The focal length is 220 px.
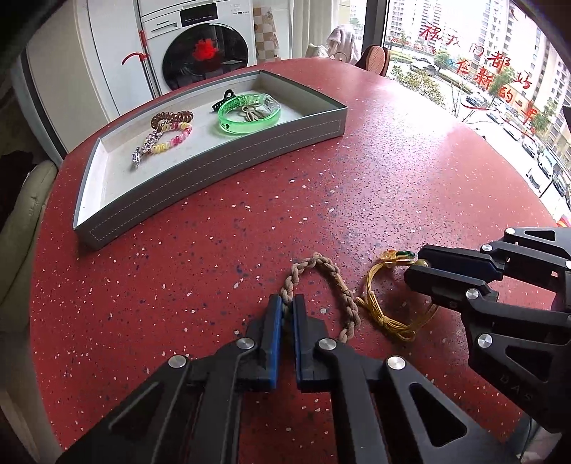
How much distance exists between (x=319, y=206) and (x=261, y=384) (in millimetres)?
134

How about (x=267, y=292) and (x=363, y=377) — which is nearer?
(x=363, y=377)

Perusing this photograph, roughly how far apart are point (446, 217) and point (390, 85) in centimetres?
38.1

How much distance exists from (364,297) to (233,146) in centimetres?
15.0

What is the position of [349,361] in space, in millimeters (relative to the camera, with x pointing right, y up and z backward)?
(22, -42, -68)

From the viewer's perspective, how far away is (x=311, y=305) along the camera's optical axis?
13.0 centimetres

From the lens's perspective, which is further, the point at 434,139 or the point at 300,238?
the point at 434,139

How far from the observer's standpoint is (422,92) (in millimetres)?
3336

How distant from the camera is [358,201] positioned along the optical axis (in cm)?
17.2

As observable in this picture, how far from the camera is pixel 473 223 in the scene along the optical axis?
0.526ft

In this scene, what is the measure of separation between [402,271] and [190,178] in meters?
0.178

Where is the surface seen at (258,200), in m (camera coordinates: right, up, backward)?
(-0.024, 0.035, -0.173)

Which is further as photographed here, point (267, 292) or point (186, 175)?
point (186, 175)

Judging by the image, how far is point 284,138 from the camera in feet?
0.608

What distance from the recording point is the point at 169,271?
0.466ft

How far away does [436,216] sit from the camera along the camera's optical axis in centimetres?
16.4

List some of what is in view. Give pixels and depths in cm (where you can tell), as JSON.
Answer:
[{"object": "green bangle", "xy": [248, 112]}, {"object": "yellow cord bracelet", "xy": [386, 320]}, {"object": "brown coil tie", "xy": [171, 118]}, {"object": "black clip", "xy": [227, 96], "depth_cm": 25.3}, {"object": "beige braided bracelet", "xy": [331, 278]}, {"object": "grey tray", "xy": [208, 169], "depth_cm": 16.8}]

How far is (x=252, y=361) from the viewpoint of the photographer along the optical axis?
0.074 metres
